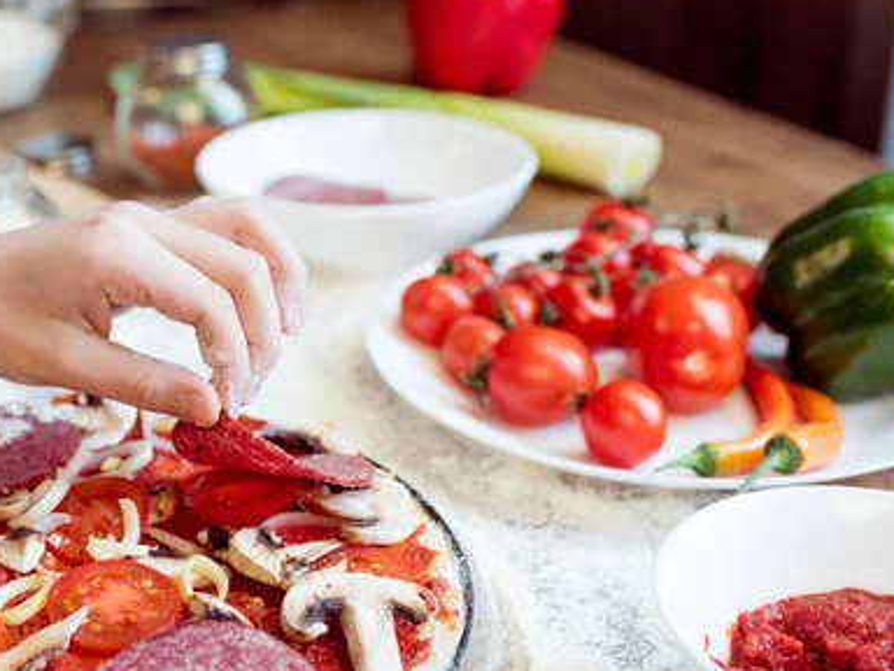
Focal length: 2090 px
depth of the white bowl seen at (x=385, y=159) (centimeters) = 109.6
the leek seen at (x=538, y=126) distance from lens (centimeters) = 111.3
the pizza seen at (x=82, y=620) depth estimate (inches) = 27.8
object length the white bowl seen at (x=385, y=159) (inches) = 6.6
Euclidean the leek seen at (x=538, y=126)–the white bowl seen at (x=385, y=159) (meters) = 0.087
